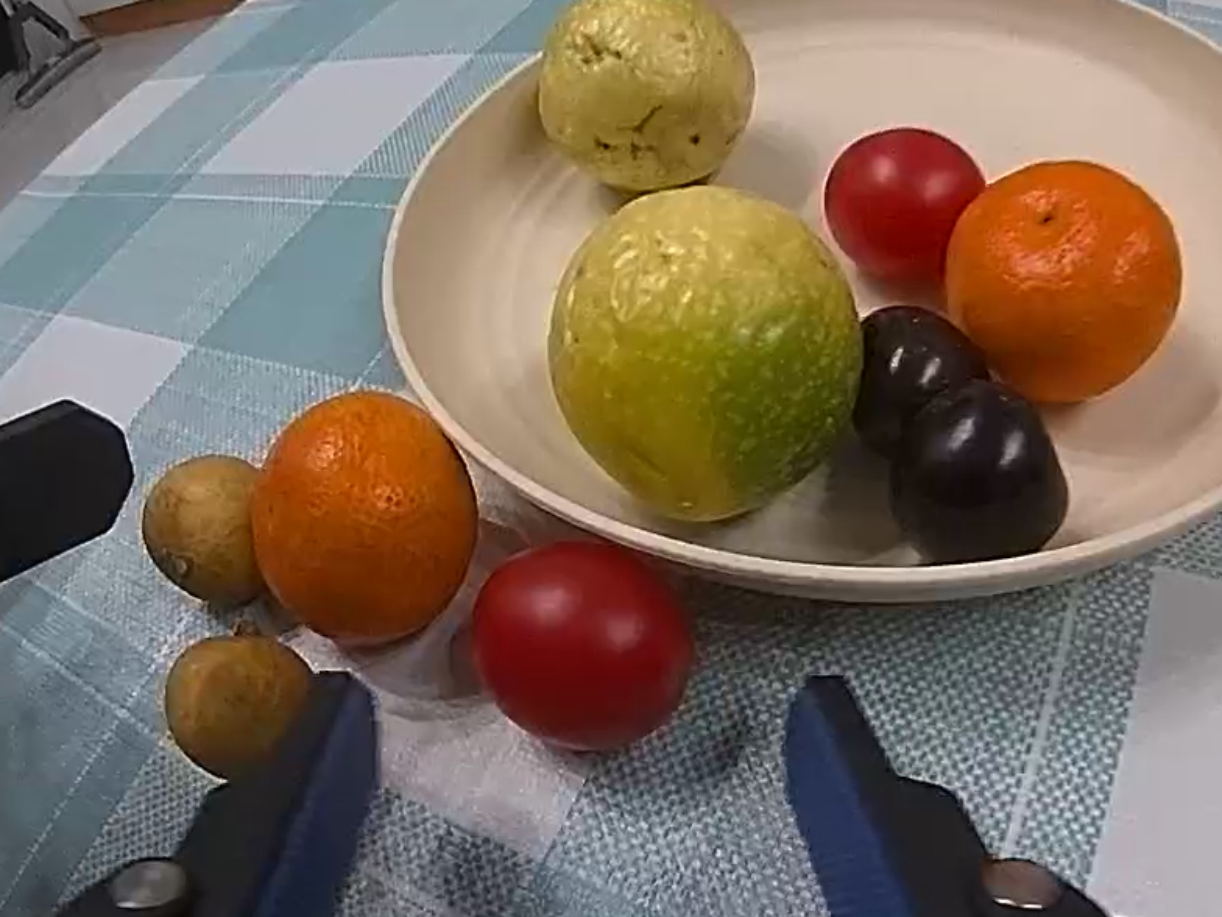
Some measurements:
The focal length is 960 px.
(1) To put the red tomato at pixel x=579, y=638 where the small brown fruit at pixel x=198, y=532 is, should it go right or left in the photo?
Solution: left
(2) To be placed on the orange at pixel x=1063, y=264, does the small brown fruit at pixel x=198, y=532 have to go down or up in the frame?
Solution: up
(3) Would the robot find the red tomato at pixel x=579, y=638 too wide for its fingers, which open to 1.5cm? True or false?
Solution: true
(4) If the small brown fruit at pixel x=198, y=532 is your reference, is the plate at pixel x=1029, y=67 up or down in this image?
Solution: up
(5) Where is the orange at pixel x=1063, y=264 vertically in the frame compared to the red tomato at pixel x=579, y=638, up or down?
Solution: up
(6) If the robot picked up the red tomato at pixel x=579, y=638 and carried it to the plate at pixel x=1029, y=67, would that object end up farther from the camera or closer to it than where it started?
Solution: farther
(7) If the robot picked up the red tomato at pixel x=579, y=638, which horizontal direction would it need to carry it to reach the plate at pixel x=1029, y=67?
Solution: right
